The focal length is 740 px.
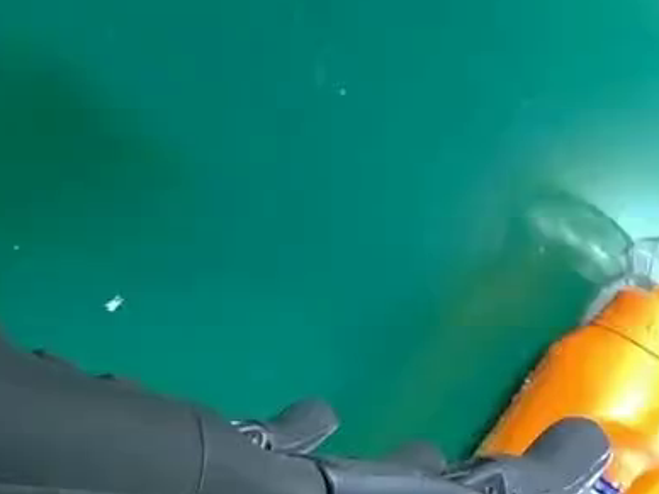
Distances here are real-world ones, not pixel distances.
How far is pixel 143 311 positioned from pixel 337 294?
71 mm

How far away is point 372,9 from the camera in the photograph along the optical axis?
9.23 inches

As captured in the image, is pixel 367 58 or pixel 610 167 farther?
pixel 610 167

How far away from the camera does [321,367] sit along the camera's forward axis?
0.280m

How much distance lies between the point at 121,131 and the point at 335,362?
122 millimetres

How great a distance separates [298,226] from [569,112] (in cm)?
13.4

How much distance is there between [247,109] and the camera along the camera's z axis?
22.4 cm

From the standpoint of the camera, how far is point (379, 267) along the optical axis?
0.278 metres

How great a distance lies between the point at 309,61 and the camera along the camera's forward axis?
0.230 m

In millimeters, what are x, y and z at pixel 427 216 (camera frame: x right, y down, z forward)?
(38, -12, 281)

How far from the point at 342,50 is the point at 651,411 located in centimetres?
20.6

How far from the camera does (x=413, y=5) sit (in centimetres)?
24.2

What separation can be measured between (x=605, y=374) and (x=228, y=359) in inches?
6.55

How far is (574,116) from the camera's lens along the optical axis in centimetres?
30.7

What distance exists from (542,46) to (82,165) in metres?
0.175

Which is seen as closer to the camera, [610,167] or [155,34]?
[155,34]

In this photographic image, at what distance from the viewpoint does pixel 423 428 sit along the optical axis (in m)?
0.331

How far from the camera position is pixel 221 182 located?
0.229m

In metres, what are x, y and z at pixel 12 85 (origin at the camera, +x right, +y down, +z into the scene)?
(-0.075, -0.039, 0.189)

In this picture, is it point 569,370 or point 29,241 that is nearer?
point 29,241

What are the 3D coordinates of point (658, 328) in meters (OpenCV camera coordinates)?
(0.152, 0.037, 0.322)
